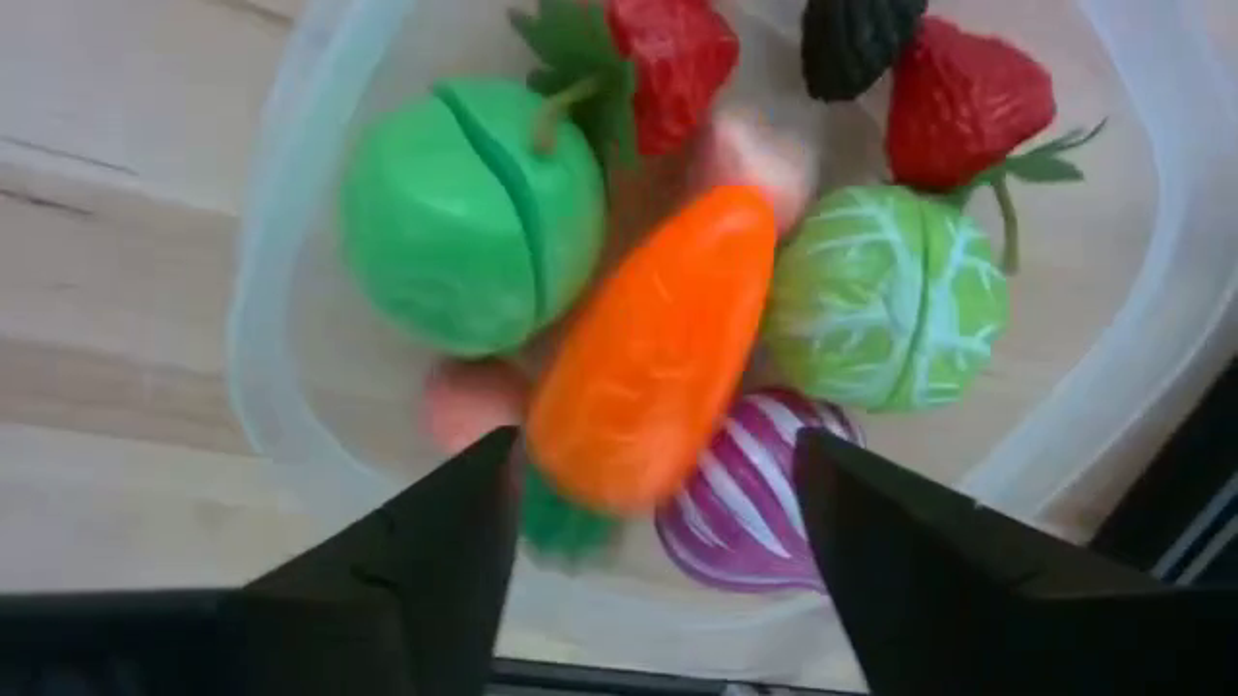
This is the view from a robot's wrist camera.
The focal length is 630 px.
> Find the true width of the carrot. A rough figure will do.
3 cm
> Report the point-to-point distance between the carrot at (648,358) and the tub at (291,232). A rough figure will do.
approx 9 cm
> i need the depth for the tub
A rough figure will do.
I'd estimate 15 cm.
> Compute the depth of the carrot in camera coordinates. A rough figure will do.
The depth is 12 cm.
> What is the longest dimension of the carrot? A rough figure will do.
Approximately 7 cm.
